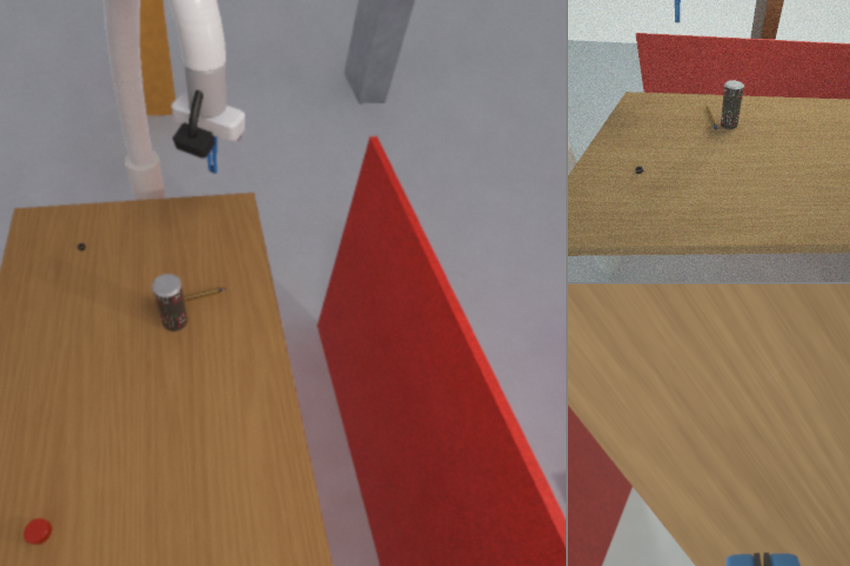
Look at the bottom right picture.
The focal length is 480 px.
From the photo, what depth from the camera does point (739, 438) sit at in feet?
1.241

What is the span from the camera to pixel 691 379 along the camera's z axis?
365 mm

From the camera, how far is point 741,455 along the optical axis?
0.382 meters

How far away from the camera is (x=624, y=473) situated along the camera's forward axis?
0.387 metres

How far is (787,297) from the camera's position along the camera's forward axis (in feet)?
1.139

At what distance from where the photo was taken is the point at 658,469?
38.6 cm

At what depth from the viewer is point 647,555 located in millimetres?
1297

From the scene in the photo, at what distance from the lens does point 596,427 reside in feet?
1.235

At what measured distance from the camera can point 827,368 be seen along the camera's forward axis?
36.2 centimetres
